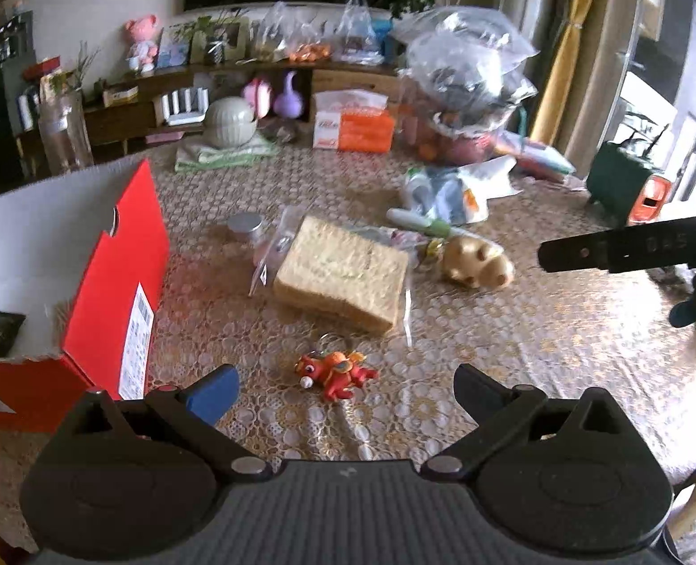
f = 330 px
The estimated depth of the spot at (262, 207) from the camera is 1.3 feet.
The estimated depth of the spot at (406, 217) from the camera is 1.2 feet.
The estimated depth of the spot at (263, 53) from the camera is 4.4 feet.
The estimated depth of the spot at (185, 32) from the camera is 4.4 feet.
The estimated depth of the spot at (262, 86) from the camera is 4.8 feet.
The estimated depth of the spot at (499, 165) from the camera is 1.6 feet.
